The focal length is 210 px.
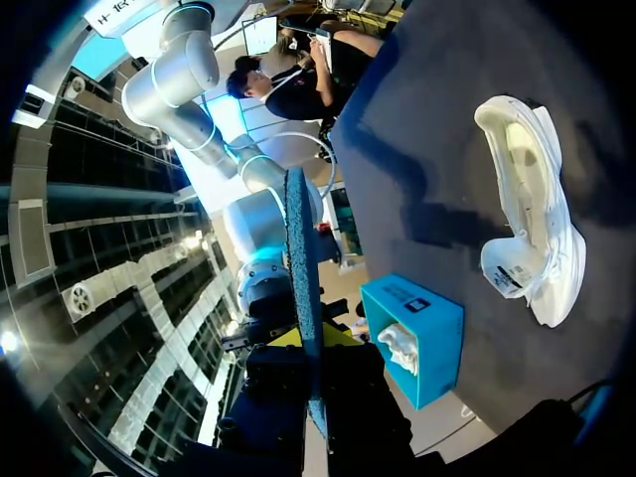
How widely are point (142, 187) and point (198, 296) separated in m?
3.18

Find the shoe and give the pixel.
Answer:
(532, 209)

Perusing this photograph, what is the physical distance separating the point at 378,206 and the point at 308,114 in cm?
89.8

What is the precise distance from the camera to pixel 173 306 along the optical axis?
3.82 meters

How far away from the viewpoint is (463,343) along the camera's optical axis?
38.3 cm

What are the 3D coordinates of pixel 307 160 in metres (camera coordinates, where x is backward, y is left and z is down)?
(-2.020, 0.088, -0.841)

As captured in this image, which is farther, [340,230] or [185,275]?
[185,275]

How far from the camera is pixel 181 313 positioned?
13.229 feet

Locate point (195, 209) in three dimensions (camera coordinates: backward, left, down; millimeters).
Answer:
(-5735, 3776, -1065)

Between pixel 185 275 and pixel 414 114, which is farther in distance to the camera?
pixel 185 275

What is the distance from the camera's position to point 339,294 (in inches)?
104.24

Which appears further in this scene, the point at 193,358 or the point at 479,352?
the point at 193,358

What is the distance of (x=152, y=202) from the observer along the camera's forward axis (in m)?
3.98

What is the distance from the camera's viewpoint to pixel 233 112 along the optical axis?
1352mm

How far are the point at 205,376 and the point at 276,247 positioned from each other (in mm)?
5474

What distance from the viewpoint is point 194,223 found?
5542 millimetres

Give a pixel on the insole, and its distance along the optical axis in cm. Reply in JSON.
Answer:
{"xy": [301, 248], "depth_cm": 7.4}

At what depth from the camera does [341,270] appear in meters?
1.91

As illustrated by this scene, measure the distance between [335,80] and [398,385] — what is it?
4.654 ft
